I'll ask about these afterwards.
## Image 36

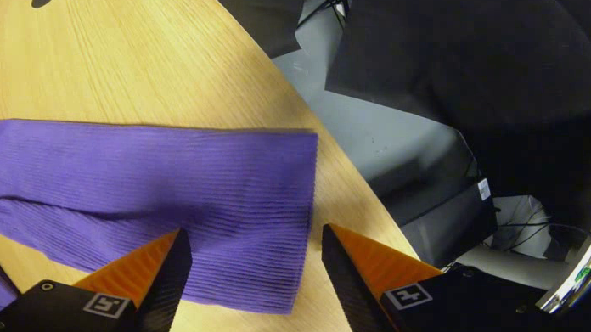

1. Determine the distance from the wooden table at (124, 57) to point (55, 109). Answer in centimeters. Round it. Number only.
8
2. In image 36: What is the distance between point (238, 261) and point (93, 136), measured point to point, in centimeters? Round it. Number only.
13
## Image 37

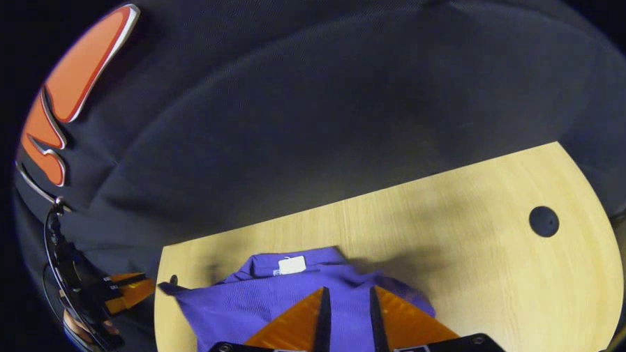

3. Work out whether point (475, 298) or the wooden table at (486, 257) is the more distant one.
wooden table at (486, 257)
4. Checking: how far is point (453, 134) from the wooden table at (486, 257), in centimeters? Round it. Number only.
20
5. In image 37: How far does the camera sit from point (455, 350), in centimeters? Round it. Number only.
5
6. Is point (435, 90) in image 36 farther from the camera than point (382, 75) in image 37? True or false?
true
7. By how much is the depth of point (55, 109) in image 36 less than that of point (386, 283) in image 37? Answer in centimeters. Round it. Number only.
11
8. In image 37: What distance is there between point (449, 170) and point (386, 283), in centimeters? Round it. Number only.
24
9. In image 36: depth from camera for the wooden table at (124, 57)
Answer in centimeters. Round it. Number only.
15
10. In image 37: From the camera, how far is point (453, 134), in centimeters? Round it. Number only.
24
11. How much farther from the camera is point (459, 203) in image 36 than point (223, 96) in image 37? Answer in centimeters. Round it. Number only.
36
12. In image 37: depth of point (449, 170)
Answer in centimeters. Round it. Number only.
34
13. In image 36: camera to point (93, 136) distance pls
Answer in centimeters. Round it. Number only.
15
